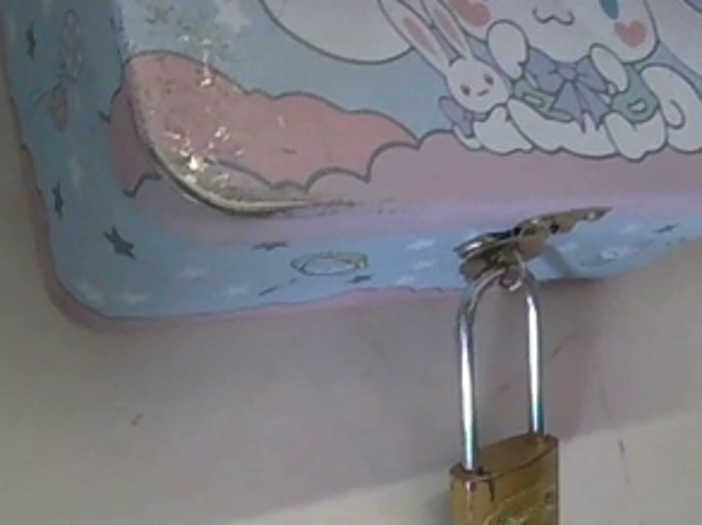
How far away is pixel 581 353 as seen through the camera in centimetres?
26.5

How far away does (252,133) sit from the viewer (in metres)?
0.149

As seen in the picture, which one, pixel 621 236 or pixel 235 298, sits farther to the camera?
pixel 621 236

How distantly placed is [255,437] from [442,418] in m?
0.050

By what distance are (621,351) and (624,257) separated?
0.107ft

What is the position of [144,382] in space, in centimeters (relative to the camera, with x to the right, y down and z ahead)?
(-4.3, 2.6, 20.5)

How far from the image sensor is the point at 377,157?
15.9 cm

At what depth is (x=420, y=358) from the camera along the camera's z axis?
0.239 m

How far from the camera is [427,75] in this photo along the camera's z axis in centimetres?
17.0

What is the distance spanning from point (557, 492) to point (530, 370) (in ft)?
0.104

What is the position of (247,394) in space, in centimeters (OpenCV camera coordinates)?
(-2.3, 3.0, 21.4)

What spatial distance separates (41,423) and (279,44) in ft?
0.295

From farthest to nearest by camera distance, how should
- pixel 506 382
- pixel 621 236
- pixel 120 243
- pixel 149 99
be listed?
pixel 506 382
pixel 621 236
pixel 120 243
pixel 149 99

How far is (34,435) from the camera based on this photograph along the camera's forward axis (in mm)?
191

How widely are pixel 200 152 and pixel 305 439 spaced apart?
9.2 cm

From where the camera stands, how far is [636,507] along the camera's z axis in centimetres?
25.6

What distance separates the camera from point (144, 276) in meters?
0.177

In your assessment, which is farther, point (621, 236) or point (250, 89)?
point (621, 236)

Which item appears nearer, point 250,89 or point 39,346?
point 250,89

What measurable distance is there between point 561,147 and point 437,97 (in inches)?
1.12

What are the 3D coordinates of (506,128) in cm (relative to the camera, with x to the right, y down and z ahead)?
(2.9, -2.5, 17.5)

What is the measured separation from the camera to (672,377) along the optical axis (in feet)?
0.917

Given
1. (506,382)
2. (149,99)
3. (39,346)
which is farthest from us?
(506,382)
